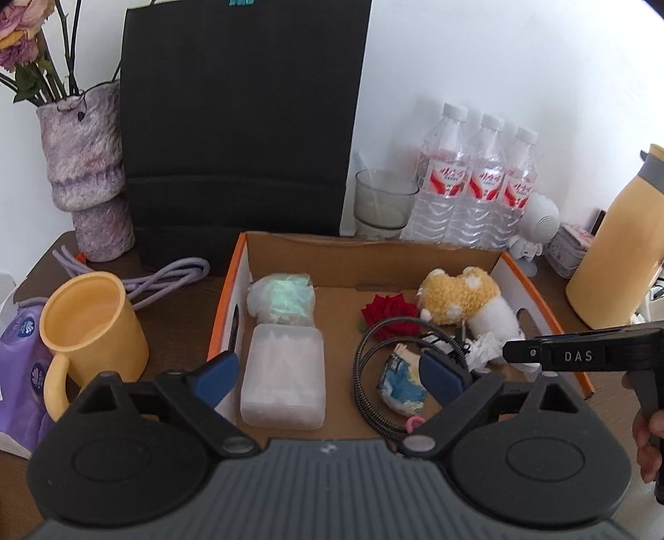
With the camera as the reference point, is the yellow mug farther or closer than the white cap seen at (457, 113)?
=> closer
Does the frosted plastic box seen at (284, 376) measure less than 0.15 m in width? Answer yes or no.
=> yes
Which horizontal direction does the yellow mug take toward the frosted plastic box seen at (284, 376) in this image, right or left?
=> right
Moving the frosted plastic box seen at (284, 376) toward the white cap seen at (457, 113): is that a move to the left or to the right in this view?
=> right
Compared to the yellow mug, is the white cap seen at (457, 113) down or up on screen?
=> up
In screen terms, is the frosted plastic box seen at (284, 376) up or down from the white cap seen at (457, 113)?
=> down
